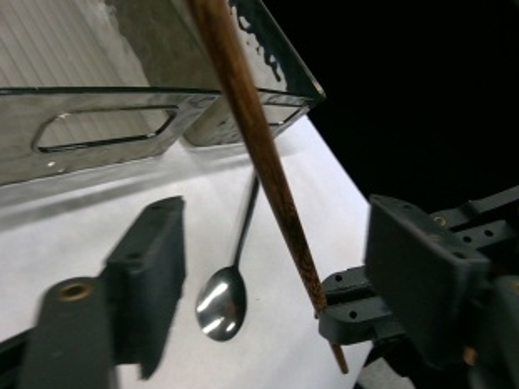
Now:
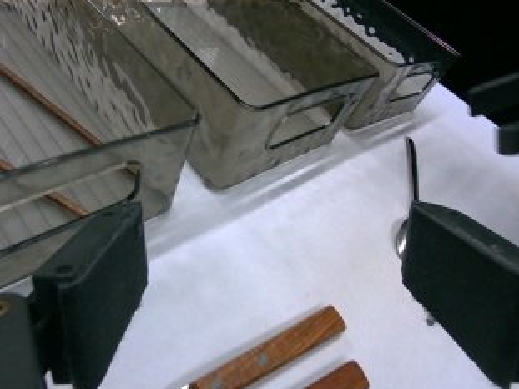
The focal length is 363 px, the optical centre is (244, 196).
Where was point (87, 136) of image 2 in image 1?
out of view
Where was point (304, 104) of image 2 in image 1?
[100, 103]
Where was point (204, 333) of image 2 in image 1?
out of view
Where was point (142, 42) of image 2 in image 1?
out of view
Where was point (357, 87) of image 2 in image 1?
[193, 100]
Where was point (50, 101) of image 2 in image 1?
out of view
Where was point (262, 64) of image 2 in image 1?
[105, 33]
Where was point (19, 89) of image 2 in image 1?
out of view
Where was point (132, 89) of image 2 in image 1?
out of view
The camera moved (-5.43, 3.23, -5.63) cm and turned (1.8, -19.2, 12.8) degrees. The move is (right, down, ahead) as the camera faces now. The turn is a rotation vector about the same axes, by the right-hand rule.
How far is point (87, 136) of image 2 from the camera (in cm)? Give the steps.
In image 1: out of view, so can't triangulate
Depth by eye ≈ 24.0 cm
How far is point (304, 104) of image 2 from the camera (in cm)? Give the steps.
In image 1: (100, 103)
Lens distortion: small
With the camera's turn undone = (100, 103) rotated by (-1.8, 19.2, -12.8) degrees = (214, 140)
Disparity in x = 214 - 304 = -90 px
Pixels from centre = 214 - 244 = -30 px
Depth = (focal length · move right - pixels from centre · move ahead) / disparity = (363 · (-5.43) - (-30) · (-5.63)) / (-90) = (-1971.09 - 168.9) / (-90) = -2139.99 / (-90) = 23.8 cm
